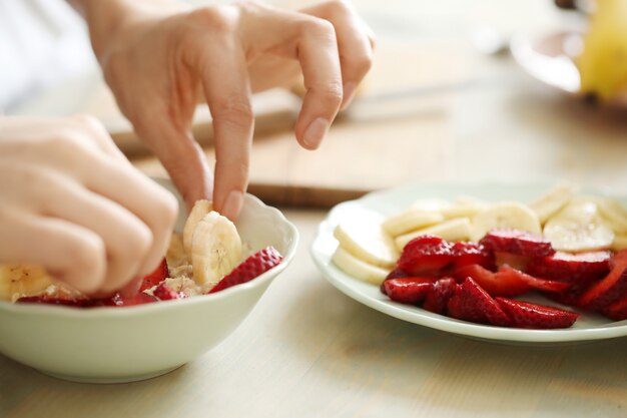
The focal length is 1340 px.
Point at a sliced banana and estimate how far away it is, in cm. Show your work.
Location: (214, 249)
Edge pixels: (208, 285), (220, 215)
Apparent size = sqrt((220 - 208)^2 + (285 - 215)^2) = 71 px
Real size ≈ 3.0 cm
Distance from the camera = focal length * real size / apparent size = 1340 * 3.0 / 71 = 56.6 cm
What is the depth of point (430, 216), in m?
0.66
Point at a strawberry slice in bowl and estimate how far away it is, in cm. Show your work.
Location: (249, 269)
Edge pixels: (207, 293), (279, 253)
Apparent size = sqrt((279 - 207)^2 + (293 - 253)^2) = 82 px
Real size ≈ 3.3 cm
Distance from the camera = focal length * real size / apparent size = 1340 * 3.3 / 82 = 53.9 cm
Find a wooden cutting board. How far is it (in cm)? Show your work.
Location: (358, 136)
Edge pixels: (147, 172), (466, 82)
Apparent size = sqrt((466 - 147)^2 + (172 - 82)^2) = 331 px
Real size ≈ 21.7 cm
Distance from the camera = focal length * real size / apparent size = 1340 * 21.7 / 331 = 87.8 cm
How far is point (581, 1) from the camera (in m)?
1.07
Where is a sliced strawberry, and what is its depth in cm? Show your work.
Location: (536, 315)
Edge pixels: (497, 302), (574, 322)
Apparent size = sqrt((574 - 497)^2 + (322 - 302)^2) = 80 px
Real size ≈ 3.4 cm
Distance from the camera = focal length * real size / apparent size = 1340 * 3.4 / 80 = 57.0 cm
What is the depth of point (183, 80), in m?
0.66
